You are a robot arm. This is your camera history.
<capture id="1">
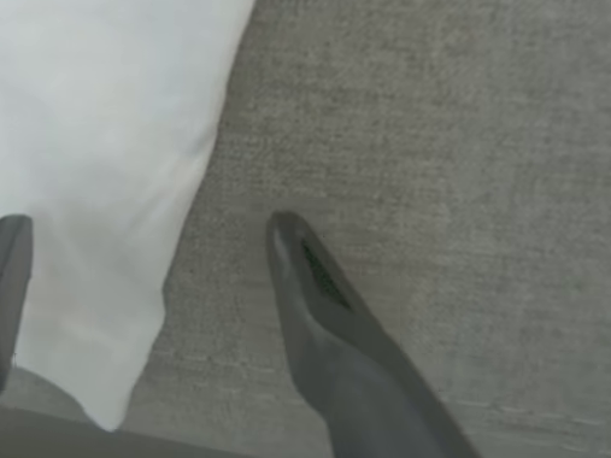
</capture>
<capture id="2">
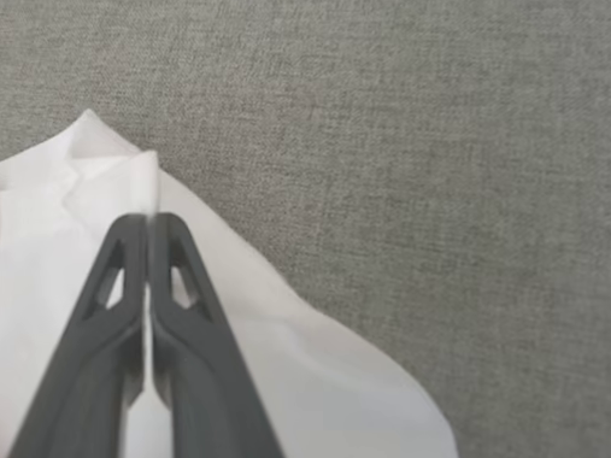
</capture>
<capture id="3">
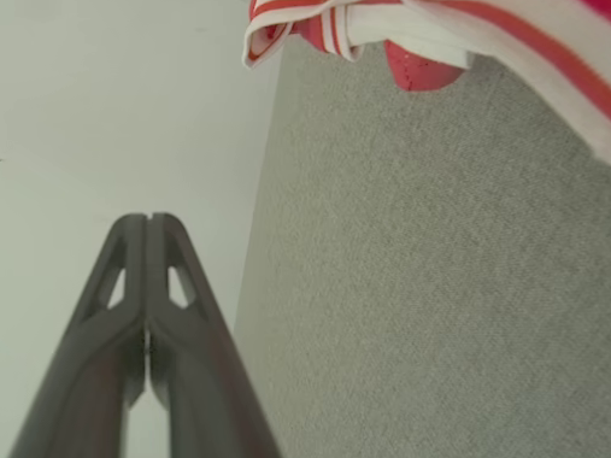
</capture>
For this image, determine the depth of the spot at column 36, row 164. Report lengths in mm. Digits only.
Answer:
582
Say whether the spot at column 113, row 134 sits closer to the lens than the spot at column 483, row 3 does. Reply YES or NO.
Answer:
NO
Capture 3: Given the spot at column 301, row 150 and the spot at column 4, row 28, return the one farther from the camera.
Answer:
spot at column 4, row 28
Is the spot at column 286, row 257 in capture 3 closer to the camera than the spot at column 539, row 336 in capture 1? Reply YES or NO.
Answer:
NO
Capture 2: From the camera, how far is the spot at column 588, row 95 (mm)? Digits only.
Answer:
142
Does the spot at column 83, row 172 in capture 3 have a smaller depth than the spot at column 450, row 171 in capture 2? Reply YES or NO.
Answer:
NO
